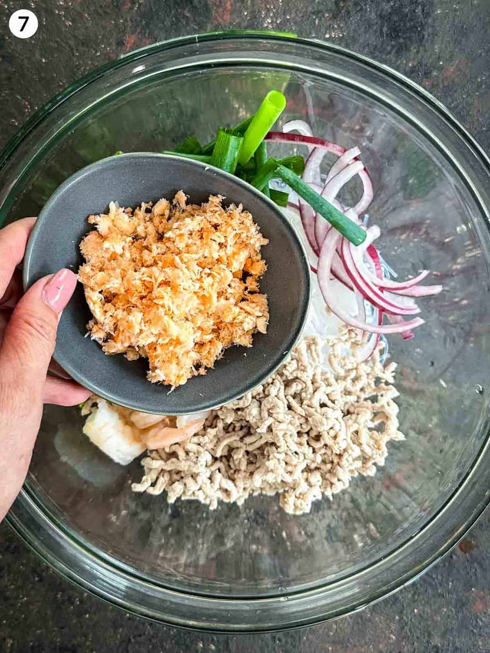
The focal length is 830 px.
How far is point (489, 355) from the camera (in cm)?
40.7
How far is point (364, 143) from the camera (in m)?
0.408
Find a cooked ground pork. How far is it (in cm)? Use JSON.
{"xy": [289, 433], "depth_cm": 39.3}
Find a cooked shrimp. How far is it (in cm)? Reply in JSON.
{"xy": [170, 434], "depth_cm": 39.3}
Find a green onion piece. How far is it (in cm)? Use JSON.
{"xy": [323, 206], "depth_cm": 38.5}
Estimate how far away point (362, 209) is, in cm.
41.7
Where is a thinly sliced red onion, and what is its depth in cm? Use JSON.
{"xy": [344, 251], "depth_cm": 40.5}
